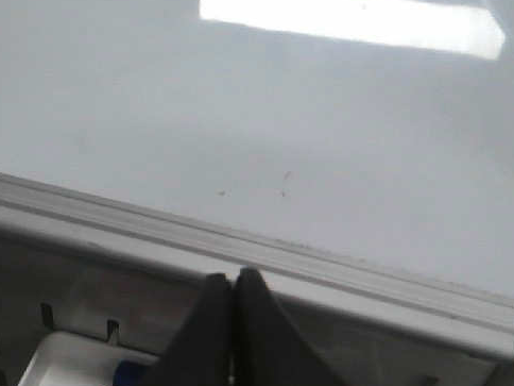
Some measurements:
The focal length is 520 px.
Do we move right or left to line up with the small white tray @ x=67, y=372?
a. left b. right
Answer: a
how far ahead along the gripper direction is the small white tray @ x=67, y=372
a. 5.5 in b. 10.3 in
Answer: a
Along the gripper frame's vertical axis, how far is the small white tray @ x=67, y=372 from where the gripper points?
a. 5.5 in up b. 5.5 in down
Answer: b
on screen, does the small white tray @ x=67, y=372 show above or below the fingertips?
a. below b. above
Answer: a
